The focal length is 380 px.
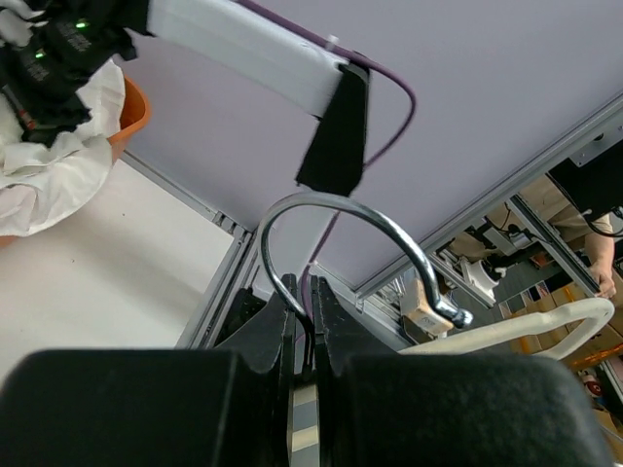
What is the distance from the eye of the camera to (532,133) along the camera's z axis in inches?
26.53

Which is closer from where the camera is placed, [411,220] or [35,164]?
[35,164]

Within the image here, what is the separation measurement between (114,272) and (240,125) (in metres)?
0.358

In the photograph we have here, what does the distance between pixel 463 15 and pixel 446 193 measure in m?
0.318

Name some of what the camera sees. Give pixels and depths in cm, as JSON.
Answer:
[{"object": "basket", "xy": [134, 102], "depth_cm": 59.5}]

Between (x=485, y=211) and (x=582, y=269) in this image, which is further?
(x=582, y=269)

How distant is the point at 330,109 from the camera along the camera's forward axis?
346 mm

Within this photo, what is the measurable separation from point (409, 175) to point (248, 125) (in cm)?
33.1

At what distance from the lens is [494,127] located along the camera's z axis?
0.677 metres

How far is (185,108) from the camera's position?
0.734 m

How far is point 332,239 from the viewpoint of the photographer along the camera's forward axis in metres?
0.878

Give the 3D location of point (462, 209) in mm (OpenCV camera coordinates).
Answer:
(312, -57, 787)

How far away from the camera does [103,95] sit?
0.497 m

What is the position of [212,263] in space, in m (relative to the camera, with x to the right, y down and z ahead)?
(-0.187, 0.049, 0.707)

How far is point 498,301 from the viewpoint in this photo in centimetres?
400.2

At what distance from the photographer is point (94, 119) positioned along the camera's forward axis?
0.486 meters

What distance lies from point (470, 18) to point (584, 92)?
0.232 metres

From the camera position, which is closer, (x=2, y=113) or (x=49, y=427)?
(x=49, y=427)
